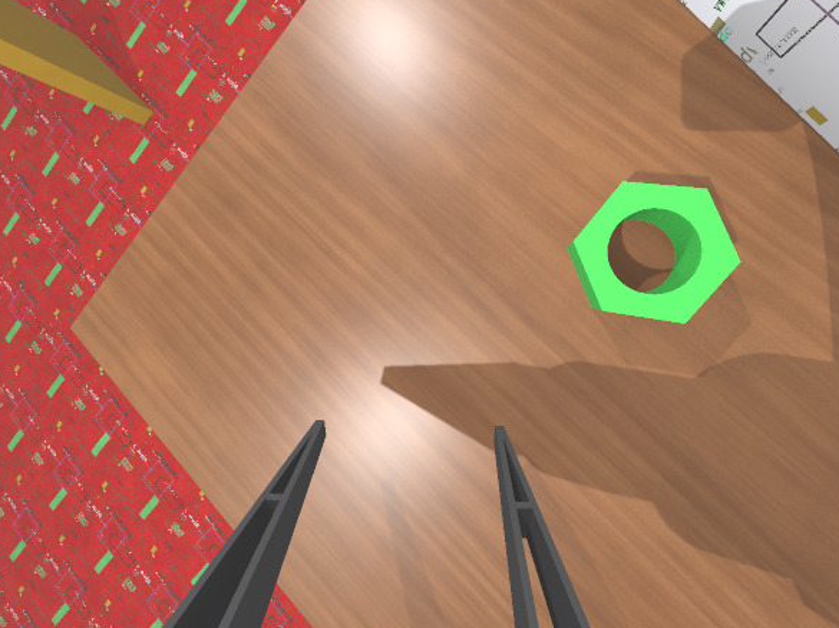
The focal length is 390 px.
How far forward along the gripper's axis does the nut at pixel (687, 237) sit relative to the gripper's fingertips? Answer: 2.0 cm.
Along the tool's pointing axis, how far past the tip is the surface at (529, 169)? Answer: 5.1 cm.
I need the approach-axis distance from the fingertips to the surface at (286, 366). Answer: 3.7 cm.
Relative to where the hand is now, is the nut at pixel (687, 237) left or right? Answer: Right.
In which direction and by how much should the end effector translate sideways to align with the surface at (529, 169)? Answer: Right: 4.1 cm.
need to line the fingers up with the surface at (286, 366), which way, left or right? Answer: Left.
